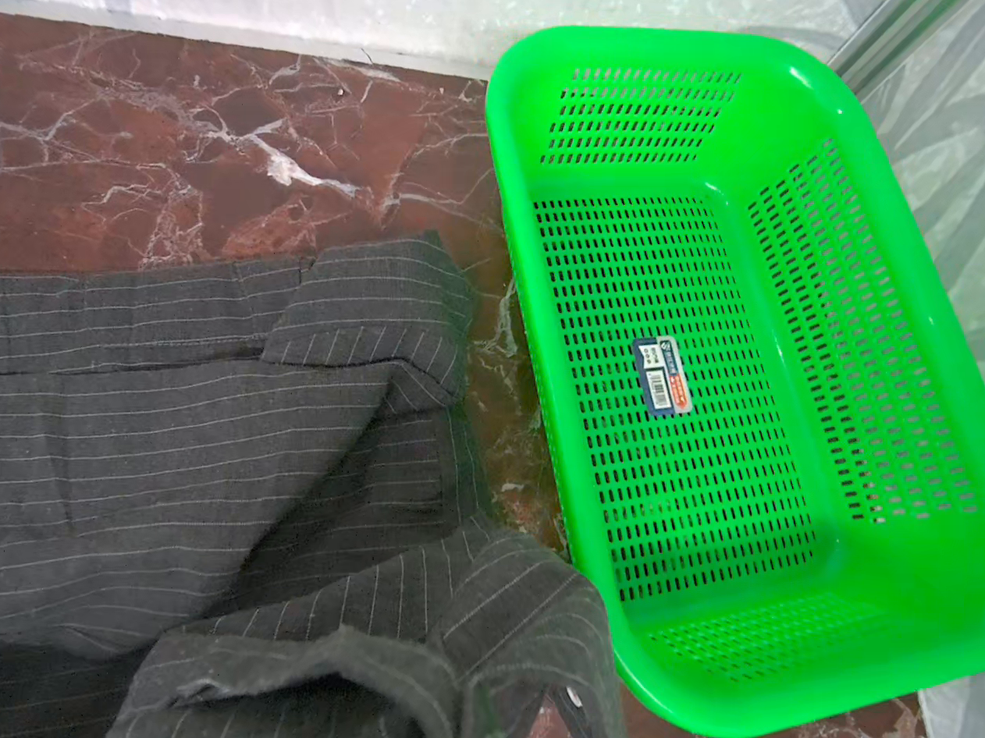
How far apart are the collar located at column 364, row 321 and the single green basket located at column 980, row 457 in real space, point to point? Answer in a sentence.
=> The vector from the collar located at column 364, row 321 to the single green basket located at column 980, row 457 has a length of 35.7 cm.
